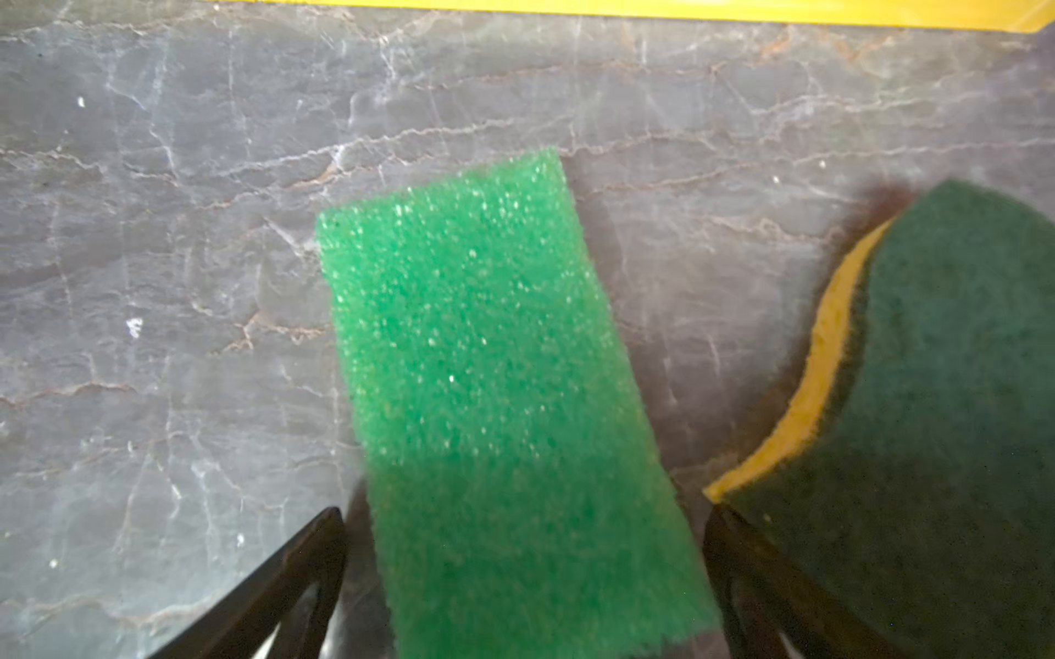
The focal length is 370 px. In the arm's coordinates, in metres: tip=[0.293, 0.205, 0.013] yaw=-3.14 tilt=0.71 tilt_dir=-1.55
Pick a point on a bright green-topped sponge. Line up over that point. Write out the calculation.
Bright green-topped sponge: at (496, 400)
Spot straight below the gripper: (515, 531)
Gap right in the picture ~ -0.005 m
Gap up in the picture ~ 0.030 m
Picture right, in the arm's axes = (cos(yaw), sin(yaw)) = (cos(-3.14), sin(-3.14)) = (-1.000, -0.002)
Picture up, in the arm's axes = (-sin(yaw), cos(yaw)) = (0.002, -1.000)
Move = gap right * picture right + gap up * picture up = -0.005 * (-1.000, -0.002) + 0.030 * (0.002, -1.000) = (0.005, -0.030) m
Goal = tip + move = (0.293, 0.205) + (0.005, -0.030) = (0.298, 0.175) m
Length of the move = sqrt(0.005**2 + (-0.030)**2) = 0.030 m
Lined up already (within 0.02 m)? 0.030 >= 0.02, so no
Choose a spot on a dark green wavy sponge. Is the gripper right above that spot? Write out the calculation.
Dark green wavy sponge: at (941, 400)
Spot straight below the gripper: (515, 531)
Gap right in the picture ~ 0.102 m
Gap up in the picture ~ 0.030 m
Picture right, in the arm's axes = (cos(yaw), sin(yaw)) = (cos(-3.14), sin(-3.14)) = (-1.000, -0.002)
Picture up, in the arm's axes = (-sin(yaw), cos(yaw)) = (0.002, -1.000)
Move = gap right * picture right + gap up * picture up = 0.102 * (-1.000, -0.002) + 0.030 * (0.002, -1.000) = (-0.102, -0.030) m
Goal = tip + move = (0.293, 0.205) + (-0.102, -0.030) = (0.191, 0.175) m
Length of the move = sqrt((-0.102)**2 + (-0.030)**2) = 0.106 m
Lined up (within 0.02 m)? 0.106 >= 0.02, so no
